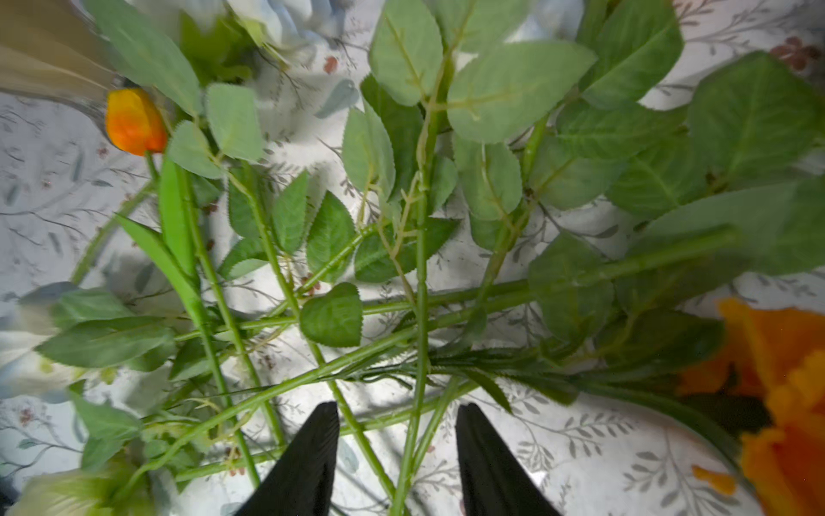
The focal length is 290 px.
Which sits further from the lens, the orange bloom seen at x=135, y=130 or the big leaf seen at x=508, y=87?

orange bloom

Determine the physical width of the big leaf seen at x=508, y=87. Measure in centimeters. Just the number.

2.9

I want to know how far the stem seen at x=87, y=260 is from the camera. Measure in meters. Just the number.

0.250

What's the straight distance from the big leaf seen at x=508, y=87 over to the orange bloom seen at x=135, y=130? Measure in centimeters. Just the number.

23.8

